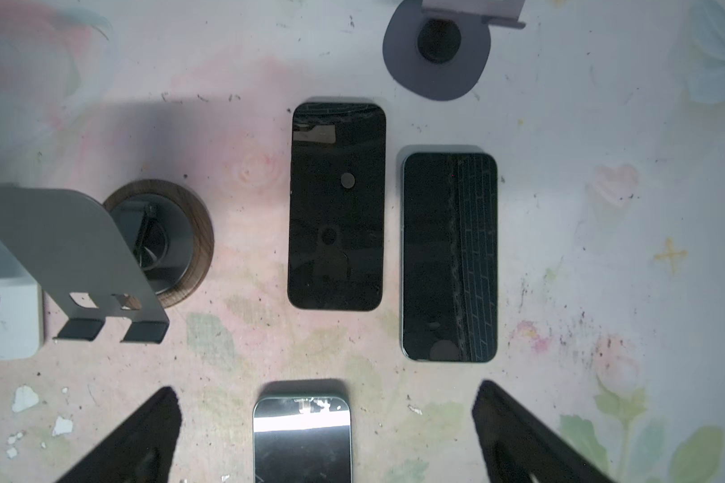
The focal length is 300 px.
**how far ahead of the gripper tips is the black phone seen at (335, 206) along its axis
[centimeters]**
15.2 cm.

**Do we move right or left to line up with the black phone seen at (335, 206)?**
Right.

